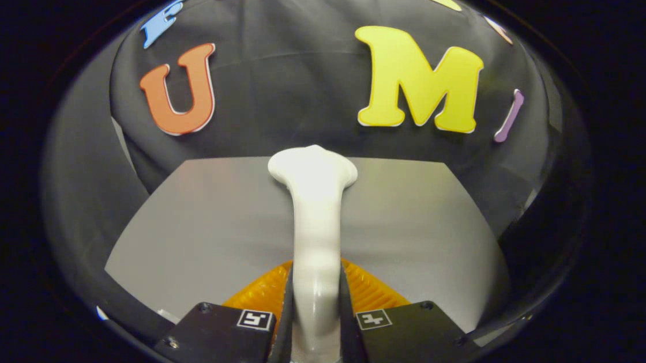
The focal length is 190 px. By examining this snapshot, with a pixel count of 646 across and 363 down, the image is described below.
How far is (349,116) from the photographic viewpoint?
0.421m

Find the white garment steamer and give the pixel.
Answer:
(316, 233)

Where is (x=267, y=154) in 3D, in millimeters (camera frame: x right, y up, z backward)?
(-153, 88, -495)

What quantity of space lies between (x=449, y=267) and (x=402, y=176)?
0.165 meters

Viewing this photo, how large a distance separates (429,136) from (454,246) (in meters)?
0.403

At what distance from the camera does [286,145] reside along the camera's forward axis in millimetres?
479

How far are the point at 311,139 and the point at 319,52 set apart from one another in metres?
0.257

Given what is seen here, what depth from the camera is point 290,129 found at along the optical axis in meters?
0.448

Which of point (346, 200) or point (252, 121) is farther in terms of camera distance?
point (252, 121)

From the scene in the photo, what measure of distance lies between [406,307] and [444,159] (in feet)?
1.851

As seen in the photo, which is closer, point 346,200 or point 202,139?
point 346,200

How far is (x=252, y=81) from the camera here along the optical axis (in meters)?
0.354

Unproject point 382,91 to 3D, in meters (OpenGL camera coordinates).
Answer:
(0.138, 0.241, -0.369)

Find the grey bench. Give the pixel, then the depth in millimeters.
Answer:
(203, 233), 164 millimeters

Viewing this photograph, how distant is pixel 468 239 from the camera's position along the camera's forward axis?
0.150m

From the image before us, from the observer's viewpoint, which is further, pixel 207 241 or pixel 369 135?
pixel 369 135

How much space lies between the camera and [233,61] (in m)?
0.307

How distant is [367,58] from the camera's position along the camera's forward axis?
318mm

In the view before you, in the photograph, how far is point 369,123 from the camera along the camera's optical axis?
431 mm
